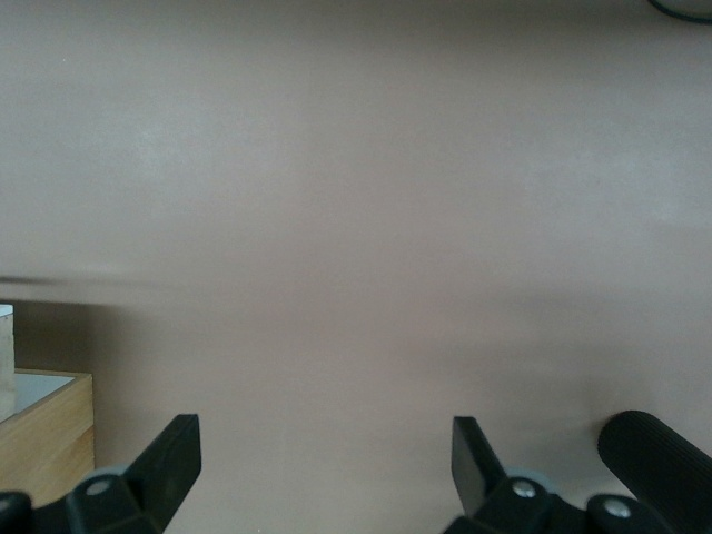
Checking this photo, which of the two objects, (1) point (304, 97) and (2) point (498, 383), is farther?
(2) point (498, 383)

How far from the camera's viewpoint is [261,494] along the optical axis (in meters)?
0.605

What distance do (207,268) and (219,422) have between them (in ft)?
0.701

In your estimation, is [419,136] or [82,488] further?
[419,136]

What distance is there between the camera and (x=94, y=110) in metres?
0.528

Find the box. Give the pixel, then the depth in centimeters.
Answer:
[39, 427], 48.7 centimeters

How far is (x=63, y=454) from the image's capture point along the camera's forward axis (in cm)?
52.9

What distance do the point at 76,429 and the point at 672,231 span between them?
81.1 cm

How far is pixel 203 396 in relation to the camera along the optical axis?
0.583 meters

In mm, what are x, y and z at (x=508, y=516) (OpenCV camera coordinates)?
(33, 55, 95)

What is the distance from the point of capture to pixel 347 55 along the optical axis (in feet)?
1.693

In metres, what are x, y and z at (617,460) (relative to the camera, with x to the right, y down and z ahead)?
(0.331, 0.244, 0.544)

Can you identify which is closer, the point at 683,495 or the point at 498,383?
the point at 683,495

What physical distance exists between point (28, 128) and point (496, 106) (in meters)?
0.581

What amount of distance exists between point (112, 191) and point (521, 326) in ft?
1.821

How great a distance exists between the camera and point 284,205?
1.784ft

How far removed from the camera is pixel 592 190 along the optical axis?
54.0cm

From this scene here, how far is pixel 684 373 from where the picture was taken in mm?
577
